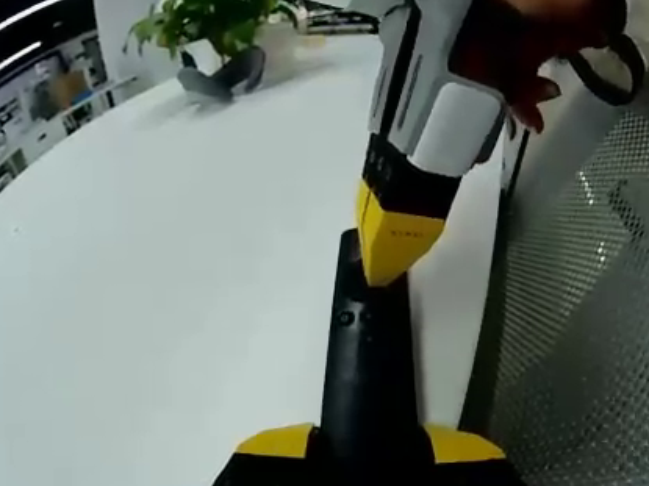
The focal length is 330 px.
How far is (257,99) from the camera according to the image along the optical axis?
51.5 cm

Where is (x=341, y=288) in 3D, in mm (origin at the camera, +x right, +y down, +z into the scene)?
(8, 22, 158)

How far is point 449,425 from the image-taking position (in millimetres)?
113

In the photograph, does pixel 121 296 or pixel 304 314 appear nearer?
pixel 304 314

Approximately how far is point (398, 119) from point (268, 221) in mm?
151

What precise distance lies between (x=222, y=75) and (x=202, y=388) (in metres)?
0.60

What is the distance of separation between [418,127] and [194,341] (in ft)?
0.49

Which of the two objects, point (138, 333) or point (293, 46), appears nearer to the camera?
point (138, 333)

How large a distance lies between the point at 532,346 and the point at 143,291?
0.24 m

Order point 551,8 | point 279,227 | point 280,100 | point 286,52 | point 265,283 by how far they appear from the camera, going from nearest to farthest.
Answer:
point 551,8
point 265,283
point 279,227
point 280,100
point 286,52

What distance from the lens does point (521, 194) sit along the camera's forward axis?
0.21 m

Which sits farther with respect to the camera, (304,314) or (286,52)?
(286,52)

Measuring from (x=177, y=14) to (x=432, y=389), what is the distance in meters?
0.73

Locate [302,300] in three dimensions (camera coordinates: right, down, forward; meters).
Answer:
(-0.012, 0.031, 0.177)

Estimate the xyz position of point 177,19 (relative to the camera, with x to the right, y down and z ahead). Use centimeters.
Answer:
(-31.3, -44.5, 50.5)

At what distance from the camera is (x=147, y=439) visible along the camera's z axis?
123 mm

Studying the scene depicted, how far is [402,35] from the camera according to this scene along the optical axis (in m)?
0.10

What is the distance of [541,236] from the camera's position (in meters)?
0.17

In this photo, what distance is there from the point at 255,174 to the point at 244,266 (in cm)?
12.2

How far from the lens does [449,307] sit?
0.524ft

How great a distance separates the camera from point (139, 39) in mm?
491

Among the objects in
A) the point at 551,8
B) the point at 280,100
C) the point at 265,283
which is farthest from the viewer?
the point at 280,100

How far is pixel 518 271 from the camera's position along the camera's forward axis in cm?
17.0
